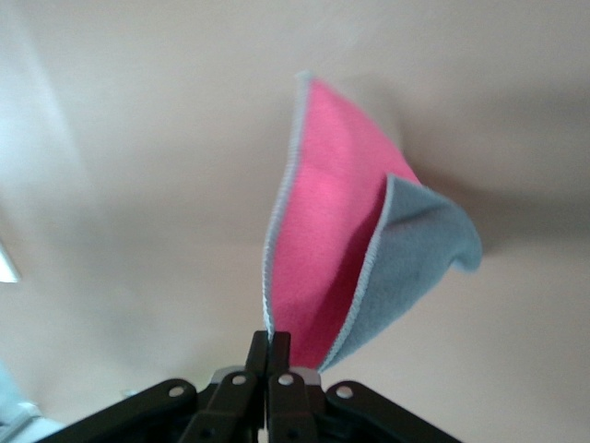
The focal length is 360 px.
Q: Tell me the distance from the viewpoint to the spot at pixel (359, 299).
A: 7.1 in
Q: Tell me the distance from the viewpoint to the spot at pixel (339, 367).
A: 20.8 in
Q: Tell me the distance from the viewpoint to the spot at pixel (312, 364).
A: 6.7 in
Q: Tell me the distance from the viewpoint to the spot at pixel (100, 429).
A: 3.7 in
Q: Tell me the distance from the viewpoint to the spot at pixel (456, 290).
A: 15.7 in
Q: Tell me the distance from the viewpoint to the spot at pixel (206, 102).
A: 16.8 in
